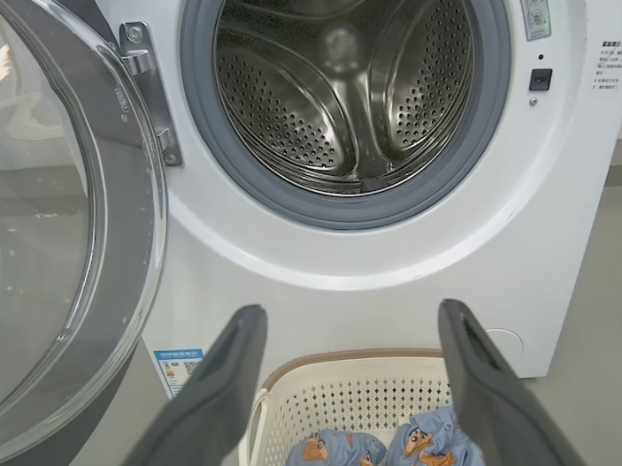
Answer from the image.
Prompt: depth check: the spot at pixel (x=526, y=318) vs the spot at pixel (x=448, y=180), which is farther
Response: spot at pixel (x=526, y=318)

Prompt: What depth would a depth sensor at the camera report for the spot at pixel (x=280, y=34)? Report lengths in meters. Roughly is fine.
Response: 0.73

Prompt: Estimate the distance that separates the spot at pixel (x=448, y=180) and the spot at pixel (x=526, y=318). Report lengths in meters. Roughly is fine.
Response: 0.24

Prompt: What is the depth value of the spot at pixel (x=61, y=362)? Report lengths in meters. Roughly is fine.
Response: 0.30

